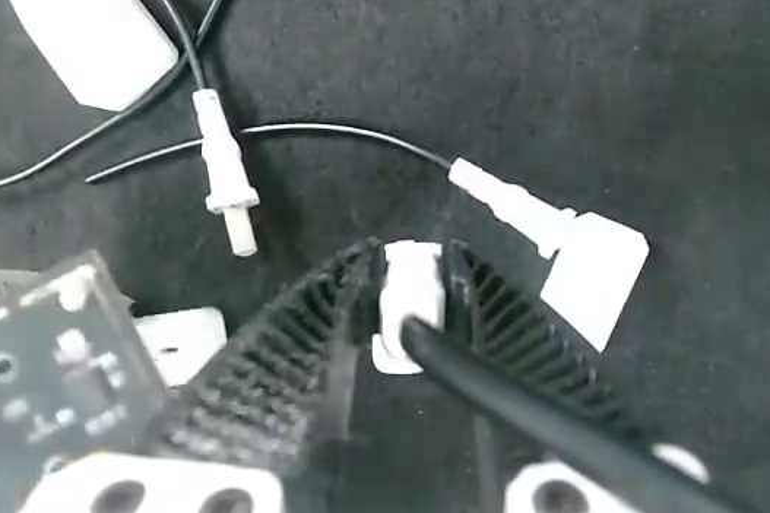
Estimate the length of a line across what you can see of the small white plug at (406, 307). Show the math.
True size ≈ 1.2 cm
Opposite edges: (379, 304), (444, 313)
Size in pixels = √((444 − 379)² + (313 − 304)²) = 66 px
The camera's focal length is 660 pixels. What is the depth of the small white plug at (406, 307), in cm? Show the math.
Depth = focal length × true size ÷ size in pixels = 660 × 1.2 ÷ 66 = 12.0 cm
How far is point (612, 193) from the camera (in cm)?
19.6
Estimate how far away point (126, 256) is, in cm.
22.6
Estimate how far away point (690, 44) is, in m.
0.19
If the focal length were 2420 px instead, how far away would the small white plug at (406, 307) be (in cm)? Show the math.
Depth = focal length × true size ÷ size in pixels = 2420 × 1.2 ÷ 66 = 44.0 cm
